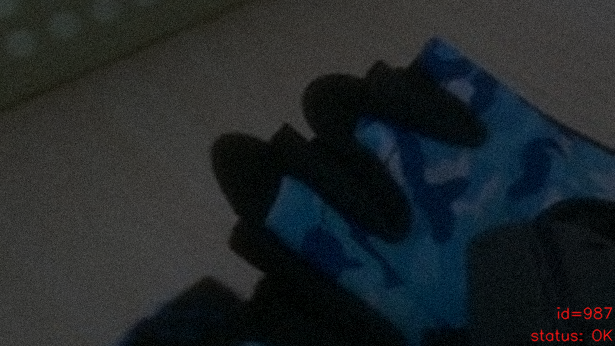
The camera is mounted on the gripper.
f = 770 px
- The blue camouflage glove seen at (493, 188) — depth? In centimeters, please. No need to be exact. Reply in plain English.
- The blue camouflage glove seen at (493, 188) is at a depth of 14 cm.
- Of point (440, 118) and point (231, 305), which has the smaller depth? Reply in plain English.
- Checking point (440, 118) against point (231, 305), the one with less depth is point (440, 118).
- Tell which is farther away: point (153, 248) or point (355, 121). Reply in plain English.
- Of point (153, 248) and point (355, 121), the one farther from the camera is point (153, 248).
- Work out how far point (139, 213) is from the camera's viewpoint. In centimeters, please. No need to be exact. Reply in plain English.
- The range from the camera to point (139, 213) is 25 cm.
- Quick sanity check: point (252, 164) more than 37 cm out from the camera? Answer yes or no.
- No
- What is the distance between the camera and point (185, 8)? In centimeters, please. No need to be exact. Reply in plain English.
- The z-distance from the camera to point (185, 8) is 30 cm.
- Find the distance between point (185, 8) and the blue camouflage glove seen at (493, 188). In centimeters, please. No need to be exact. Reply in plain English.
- The real-world distance between point (185, 8) and the blue camouflage glove seen at (493, 188) is approximately 19 cm.
